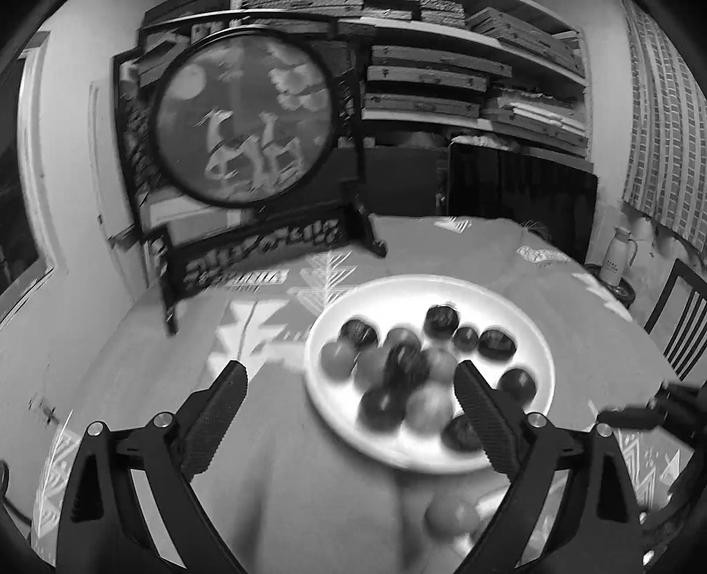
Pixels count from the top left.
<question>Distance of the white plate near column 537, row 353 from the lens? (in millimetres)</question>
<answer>237</answer>
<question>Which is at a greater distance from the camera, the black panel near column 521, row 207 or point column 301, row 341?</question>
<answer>black panel near column 521, row 207</answer>
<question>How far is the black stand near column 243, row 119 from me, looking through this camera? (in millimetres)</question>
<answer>318</answer>
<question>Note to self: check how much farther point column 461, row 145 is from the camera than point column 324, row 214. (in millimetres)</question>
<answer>483</answer>
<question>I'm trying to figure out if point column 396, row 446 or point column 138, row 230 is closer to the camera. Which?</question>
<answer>point column 396, row 446</answer>
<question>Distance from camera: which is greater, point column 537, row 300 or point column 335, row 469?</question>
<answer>point column 537, row 300</answer>
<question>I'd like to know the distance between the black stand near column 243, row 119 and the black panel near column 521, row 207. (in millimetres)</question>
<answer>1225</answer>
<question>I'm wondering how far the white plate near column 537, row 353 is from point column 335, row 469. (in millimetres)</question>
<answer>233</answer>
